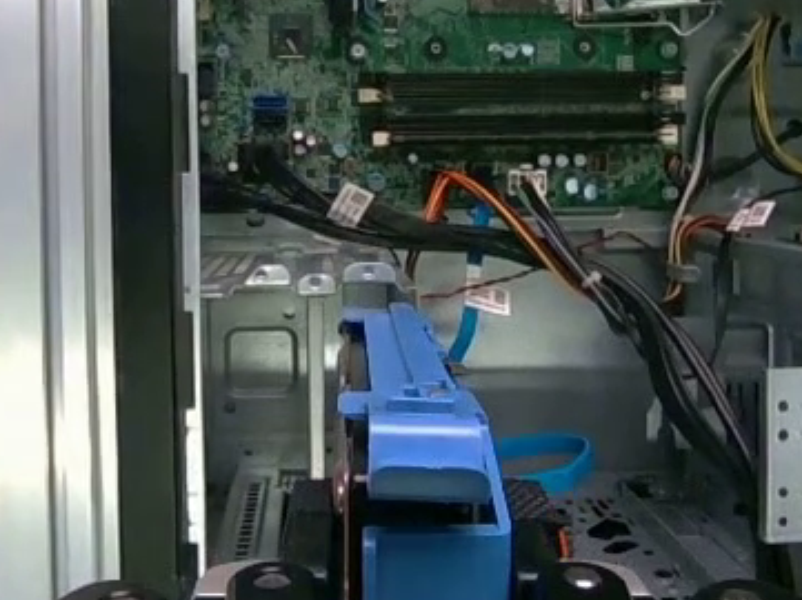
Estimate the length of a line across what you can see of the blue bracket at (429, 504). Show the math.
True size: about 2.0 cm
Edges: (369, 510), (504, 498)
Size in the image = sqrt((504 - 369)^2 + (510 - 498)^2) = 136 px
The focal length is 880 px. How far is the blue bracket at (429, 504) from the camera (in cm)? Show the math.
Distance = focal length * true size / size in the image = 880 * 2.0 / 136 = 12.9 cm
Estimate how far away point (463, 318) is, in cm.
39.3
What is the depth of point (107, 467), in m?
0.453
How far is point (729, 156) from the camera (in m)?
0.458
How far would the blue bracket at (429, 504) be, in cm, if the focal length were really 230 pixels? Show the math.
Distance = focal length * true size / size in the image = 230 * 2.0 / 136 = 3.4 cm
